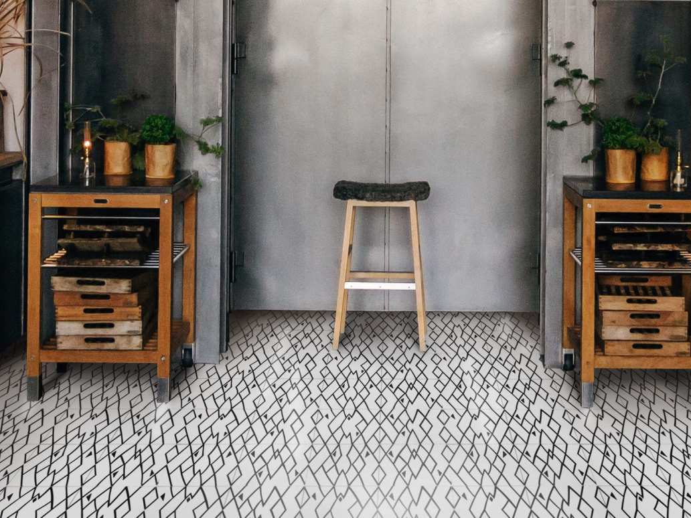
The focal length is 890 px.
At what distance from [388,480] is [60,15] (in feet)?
8.36

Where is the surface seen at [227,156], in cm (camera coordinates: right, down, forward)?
(-56, -49, 427)

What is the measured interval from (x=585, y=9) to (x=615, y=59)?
0.91 ft

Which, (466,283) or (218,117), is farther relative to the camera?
(466,283)

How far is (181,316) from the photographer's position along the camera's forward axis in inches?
166

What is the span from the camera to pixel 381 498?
291 centimetres

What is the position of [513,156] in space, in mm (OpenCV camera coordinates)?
(939, -569, 4914)

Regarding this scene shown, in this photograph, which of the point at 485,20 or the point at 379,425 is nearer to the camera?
the point at 379,425

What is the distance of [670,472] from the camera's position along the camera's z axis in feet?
9.90

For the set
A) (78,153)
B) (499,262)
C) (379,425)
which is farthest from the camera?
(499,262)

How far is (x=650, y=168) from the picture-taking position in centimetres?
386

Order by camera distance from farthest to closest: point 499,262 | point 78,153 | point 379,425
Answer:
1. point 499,262
2. point 78,153
3. point 379,425

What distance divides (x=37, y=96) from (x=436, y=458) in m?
2.38

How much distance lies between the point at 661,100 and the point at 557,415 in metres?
1.61

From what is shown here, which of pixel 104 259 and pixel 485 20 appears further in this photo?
pixel 485 20

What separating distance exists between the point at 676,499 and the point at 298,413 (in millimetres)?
1521

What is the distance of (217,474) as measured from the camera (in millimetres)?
3078

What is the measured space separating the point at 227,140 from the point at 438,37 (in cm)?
139

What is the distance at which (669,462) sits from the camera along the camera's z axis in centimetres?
310

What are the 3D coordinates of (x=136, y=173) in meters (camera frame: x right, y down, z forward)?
(-0.93, -0.38, 4.02)

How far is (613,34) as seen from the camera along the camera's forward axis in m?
4.06

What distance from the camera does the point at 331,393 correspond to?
3906 millimetres

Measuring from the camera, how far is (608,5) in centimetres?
404
